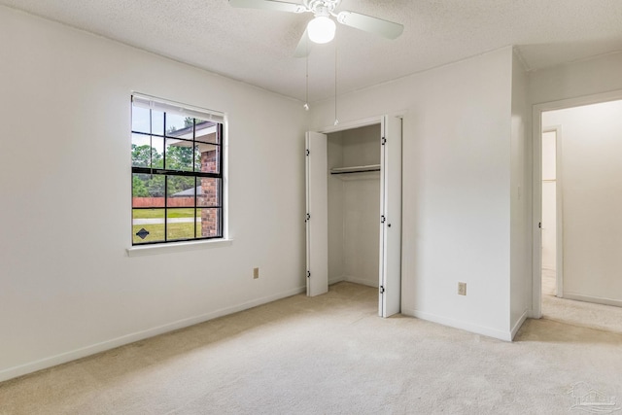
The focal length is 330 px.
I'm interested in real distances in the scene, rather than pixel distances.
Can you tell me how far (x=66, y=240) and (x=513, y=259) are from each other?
362 cm

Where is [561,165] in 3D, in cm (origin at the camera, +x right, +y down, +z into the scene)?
(304, -51, 398)

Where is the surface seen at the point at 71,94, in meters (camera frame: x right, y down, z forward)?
(-1.78, -0.84, 2.44)

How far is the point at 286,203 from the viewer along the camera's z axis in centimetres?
405

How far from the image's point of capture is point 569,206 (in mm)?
3934

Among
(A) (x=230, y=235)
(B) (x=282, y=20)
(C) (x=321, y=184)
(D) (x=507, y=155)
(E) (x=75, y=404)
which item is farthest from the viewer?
(C) (x=321, y=184)

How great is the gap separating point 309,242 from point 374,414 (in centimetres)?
240

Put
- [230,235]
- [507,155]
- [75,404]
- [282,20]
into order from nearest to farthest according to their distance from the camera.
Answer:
[75,404], [282,20], [507,155], [230,235]

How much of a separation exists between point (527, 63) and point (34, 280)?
443 centimetres

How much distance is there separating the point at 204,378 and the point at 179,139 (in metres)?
2.13

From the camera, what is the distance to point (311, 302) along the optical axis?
383 centimetres

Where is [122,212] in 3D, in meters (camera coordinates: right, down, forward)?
(-1.55, 0.04, 2.71)

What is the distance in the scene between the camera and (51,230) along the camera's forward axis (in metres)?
2.35

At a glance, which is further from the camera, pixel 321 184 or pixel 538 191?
pixel 321 184

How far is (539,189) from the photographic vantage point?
3260mm

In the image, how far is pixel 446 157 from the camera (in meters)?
3.13

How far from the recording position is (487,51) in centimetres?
282

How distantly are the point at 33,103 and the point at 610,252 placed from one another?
5612mm

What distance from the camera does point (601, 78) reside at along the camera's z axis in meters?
2.89

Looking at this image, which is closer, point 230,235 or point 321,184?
point 230,235

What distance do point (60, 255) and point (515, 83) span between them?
3.92 m

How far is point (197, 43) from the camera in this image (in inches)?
106

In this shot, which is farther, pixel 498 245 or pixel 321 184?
pixel 321 184
